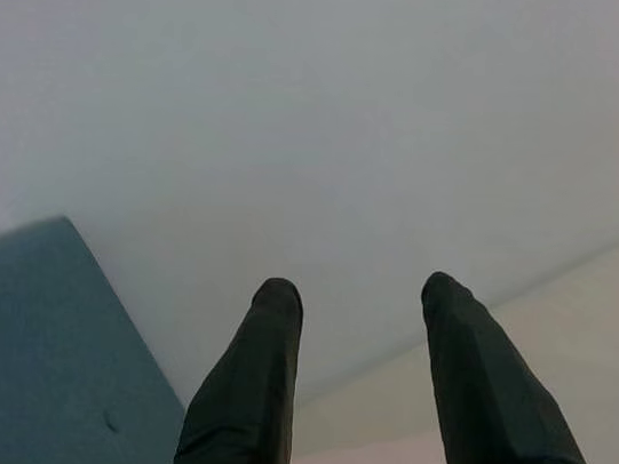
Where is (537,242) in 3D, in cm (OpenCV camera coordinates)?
(40.7, 2.0, 83.6)

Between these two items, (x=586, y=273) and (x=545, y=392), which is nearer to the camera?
(x=545, y=392)

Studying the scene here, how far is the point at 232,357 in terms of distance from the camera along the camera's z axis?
0.237ft

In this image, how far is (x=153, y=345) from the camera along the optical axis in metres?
0.736

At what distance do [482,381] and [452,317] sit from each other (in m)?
0.014

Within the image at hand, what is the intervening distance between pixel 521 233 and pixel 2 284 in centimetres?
76.2

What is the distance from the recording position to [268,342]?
0.075 m

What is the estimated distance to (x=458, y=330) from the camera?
0.258ft

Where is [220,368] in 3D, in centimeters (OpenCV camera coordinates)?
(-1.3, 2.0, 7.1)

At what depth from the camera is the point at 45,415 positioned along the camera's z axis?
426mm

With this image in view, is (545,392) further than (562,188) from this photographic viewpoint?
No

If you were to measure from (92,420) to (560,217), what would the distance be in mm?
788

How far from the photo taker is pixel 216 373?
0.231 feet

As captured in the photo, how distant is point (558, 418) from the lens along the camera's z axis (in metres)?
0.063

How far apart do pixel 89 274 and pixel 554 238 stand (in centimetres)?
77.2

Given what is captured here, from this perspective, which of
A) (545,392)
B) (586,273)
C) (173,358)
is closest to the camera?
(545,392)

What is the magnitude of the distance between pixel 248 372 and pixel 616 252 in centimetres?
98.4

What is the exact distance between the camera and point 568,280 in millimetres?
863

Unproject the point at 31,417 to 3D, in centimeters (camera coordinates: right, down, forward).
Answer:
(-23.6, 15.8, 40.4)

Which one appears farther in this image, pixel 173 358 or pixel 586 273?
pixel 586 273

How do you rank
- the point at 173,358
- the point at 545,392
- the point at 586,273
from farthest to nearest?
the point at 586,273, the point at 173,358, the point at 545,392

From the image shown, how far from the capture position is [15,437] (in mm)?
371

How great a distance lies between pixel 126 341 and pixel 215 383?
0.693 meters
